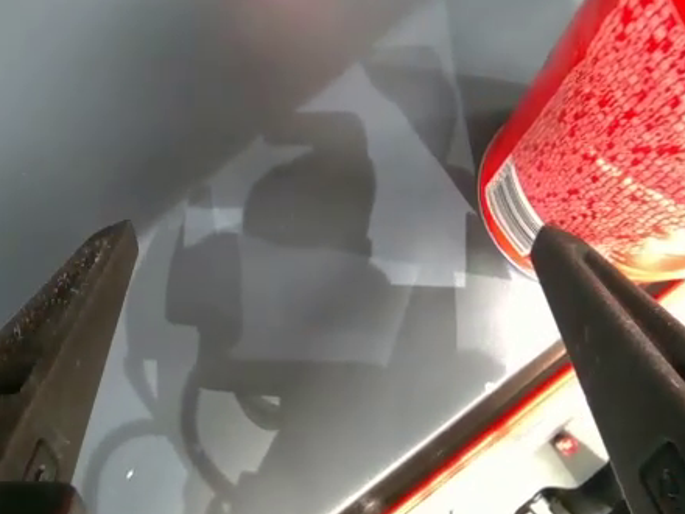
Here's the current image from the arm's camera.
The real-world distance between the point at (523, 327) and the point at (86, 296) is approximately 132mm.
Between the point at (400, 408) and the point at (246, 84), the distance is 127mm.
Looking at the point at (86, 296) and the point at (400, 408), the camera sits closer to the point at (86, 296).
Checking the point at (326, 276) against the point at (637, 77), the one with less depth is the point at (637, 77).
In the real scene, the point at (637, 77) and the point at (326, 276) are separated by 110mm, point to point.
The camera depth at the point at (147, 150) is 187mm.
